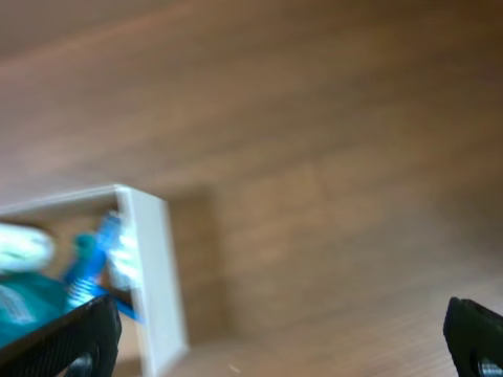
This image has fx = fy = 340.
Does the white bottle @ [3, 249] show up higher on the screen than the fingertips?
yes

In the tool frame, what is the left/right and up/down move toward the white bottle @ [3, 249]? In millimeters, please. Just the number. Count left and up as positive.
284, -123

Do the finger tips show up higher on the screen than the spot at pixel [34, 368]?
yes

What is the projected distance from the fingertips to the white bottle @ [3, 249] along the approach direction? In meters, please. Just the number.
0.203

